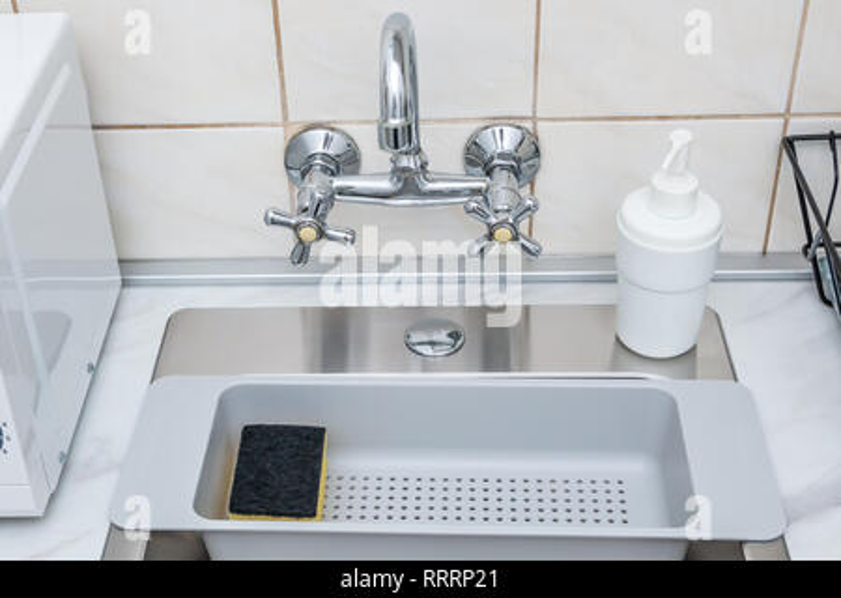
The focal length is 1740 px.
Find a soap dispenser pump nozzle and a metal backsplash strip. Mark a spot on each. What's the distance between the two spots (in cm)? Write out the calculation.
Soap dispenser pump nozzle: pixel (675, 180), depth: about 121.8 cm
Metal backsplash strip: pixel (378, 270), depth: about 139.0 cm
Offset across the image: about 22.0 cm
Depth offset = 139.0 - 121.8 = 17.2 cm
Total distance = sqrt(offset across the image^2 + depth offset^2) = sqrt(22.0^2 + 17.2^2) = 27.9 cm
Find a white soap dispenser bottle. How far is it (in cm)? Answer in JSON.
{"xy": [666, 258], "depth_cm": 122.2}
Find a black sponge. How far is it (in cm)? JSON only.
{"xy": [279, 473], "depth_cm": 124.1}
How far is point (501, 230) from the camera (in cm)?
122.5
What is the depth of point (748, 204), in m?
1.355
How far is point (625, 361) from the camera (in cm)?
130.4
